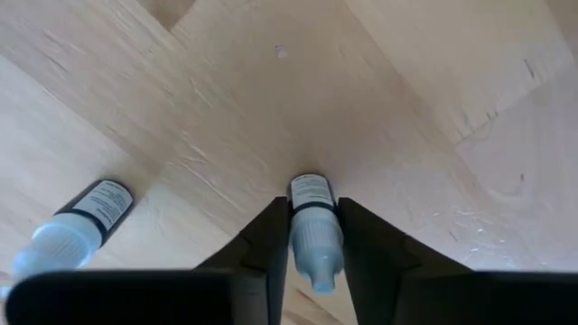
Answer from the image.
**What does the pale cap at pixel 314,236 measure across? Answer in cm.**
1.4 centimetres.

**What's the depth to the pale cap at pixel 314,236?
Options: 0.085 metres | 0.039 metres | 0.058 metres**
0.085 metres

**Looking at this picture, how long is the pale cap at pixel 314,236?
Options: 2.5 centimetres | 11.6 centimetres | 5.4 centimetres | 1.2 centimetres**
2.5 centimetres

